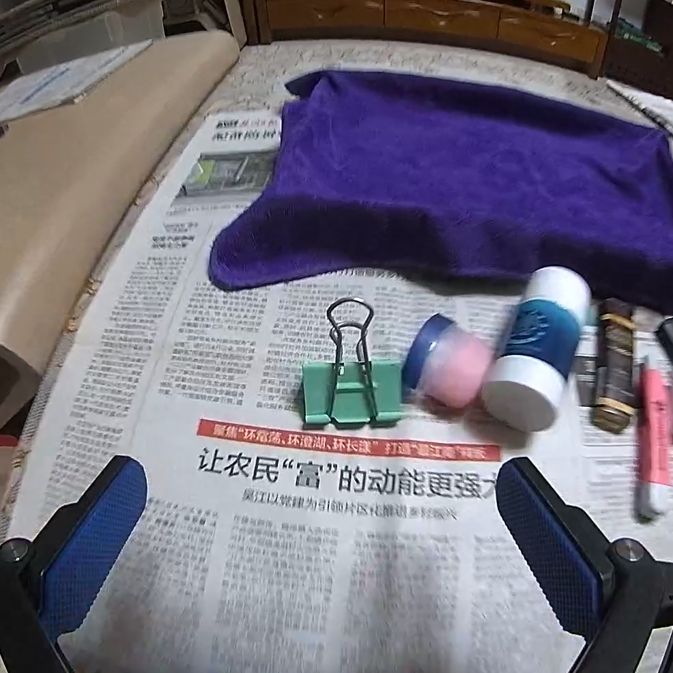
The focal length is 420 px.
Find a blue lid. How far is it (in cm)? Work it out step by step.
Pixel: (431, 330)
Edges: (402, 383), (444, 316)
Apparent size = sqrt((444 - 402)^2 + (383 - 316)^2) = 79 px
Physical size: about 3.6 cm
Depth = focal length * physical size / apparent size = 420 * 3.6 / 79 = 19.1 cm
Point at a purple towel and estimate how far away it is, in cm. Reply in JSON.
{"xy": [394, 170], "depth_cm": 27.4}
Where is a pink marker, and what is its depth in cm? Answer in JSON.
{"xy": [655, 416], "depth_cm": 15.6}
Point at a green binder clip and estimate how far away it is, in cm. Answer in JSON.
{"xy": [352, 395], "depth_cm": 17.5}
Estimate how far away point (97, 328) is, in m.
0.215
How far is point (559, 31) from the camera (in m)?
1.390
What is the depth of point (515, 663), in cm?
11.5
